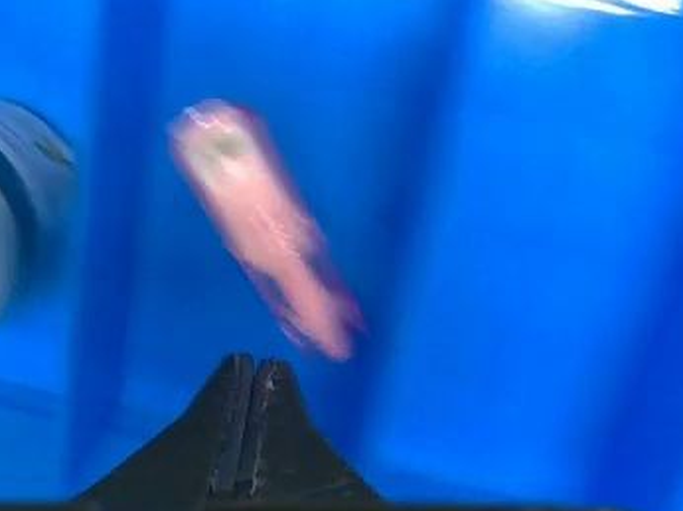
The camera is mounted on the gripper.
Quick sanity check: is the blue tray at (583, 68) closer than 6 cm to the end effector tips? Nope
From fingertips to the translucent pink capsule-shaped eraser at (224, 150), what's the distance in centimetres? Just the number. 9.0
